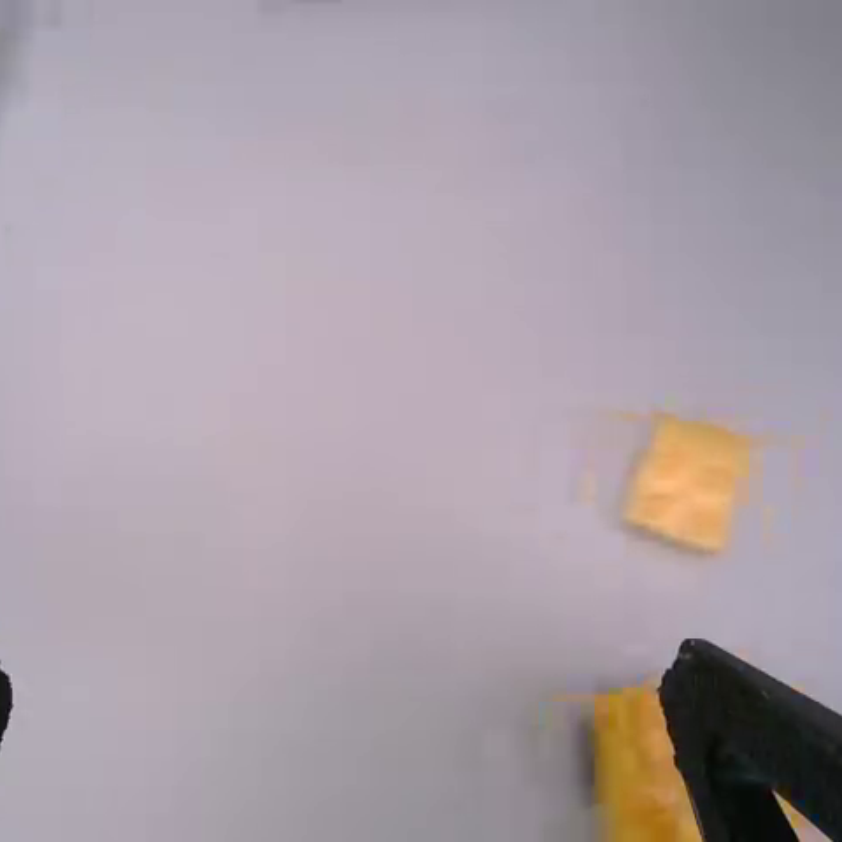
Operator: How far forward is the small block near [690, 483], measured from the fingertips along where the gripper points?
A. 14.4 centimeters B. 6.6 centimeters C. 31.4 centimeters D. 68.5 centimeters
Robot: A
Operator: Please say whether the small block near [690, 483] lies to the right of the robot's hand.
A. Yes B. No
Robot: A
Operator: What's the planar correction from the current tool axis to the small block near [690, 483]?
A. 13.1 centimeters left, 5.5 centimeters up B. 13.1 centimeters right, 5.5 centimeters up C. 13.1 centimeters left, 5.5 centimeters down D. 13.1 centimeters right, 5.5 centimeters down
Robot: D
